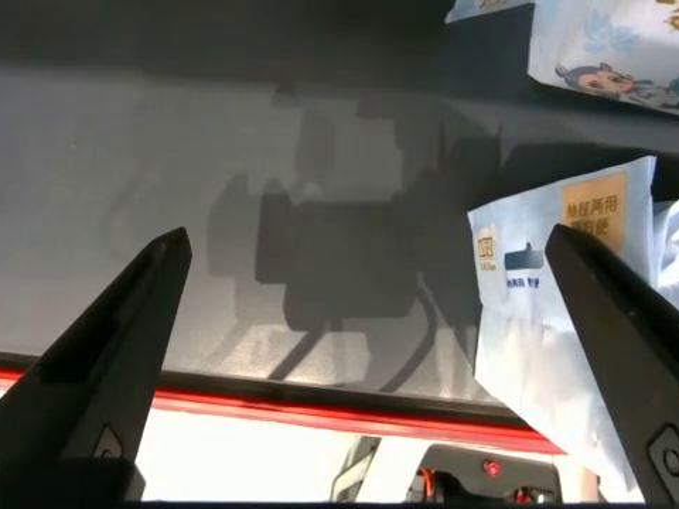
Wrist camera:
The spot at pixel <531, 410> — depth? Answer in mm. 154
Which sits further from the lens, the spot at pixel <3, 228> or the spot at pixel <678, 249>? spot at pixel <3, 228>
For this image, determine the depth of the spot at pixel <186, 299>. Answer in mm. 203
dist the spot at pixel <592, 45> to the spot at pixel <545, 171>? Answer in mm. 55
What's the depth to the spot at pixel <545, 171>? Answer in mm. 204
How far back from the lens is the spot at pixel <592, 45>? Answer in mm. 165
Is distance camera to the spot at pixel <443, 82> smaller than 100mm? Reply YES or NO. NO
